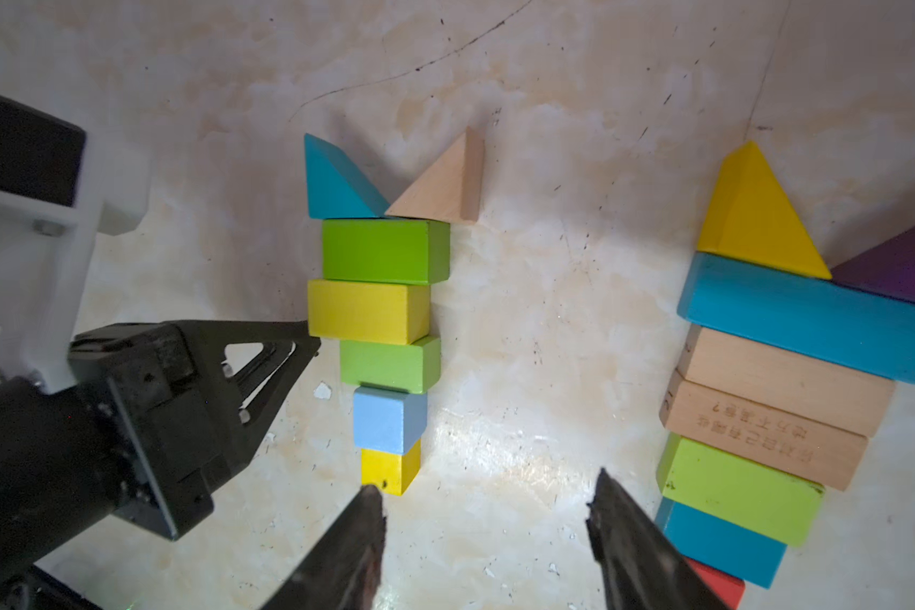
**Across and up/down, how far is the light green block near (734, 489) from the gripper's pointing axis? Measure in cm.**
The in-plane displacement from the gripper axis to the light green block near (734, 489) amounts to 11.2 cm to the right and 5.9 cm down.

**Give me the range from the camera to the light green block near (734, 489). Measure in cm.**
Looks like 16.5 cm.

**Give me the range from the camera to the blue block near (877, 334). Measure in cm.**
Looks like 14.6 cm.

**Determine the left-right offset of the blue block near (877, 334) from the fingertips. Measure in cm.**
For the blue block near (877, 334): 15.6 cm to the right.

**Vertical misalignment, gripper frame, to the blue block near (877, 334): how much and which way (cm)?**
A correction of 1.1 cm up.

